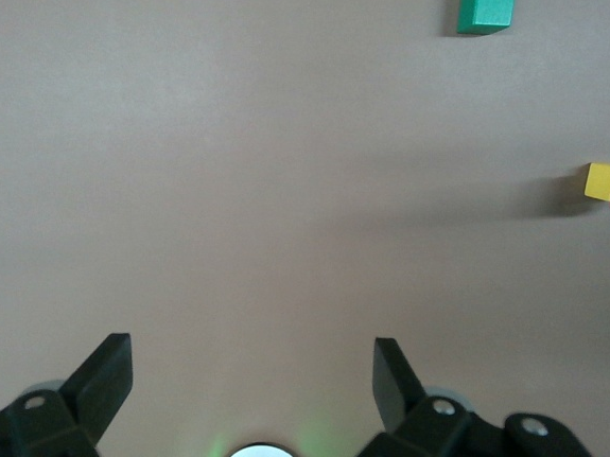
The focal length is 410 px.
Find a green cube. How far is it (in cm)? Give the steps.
Location: (487, 9)
Opposite edges: (460, 7), (512, 10)
Size in pixels = √((512 - 460)² + (10 - 7)²) = 52 px
True size ≈ 6.3 cm
Distance = focal length × true size / size in pixels = 410 × 6.3 / 52 = 49.7 cm
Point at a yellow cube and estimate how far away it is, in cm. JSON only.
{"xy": [599, 180], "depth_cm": 58.7}
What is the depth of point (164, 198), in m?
0.619
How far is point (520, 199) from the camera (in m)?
0.613
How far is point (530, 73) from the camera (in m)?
0.574
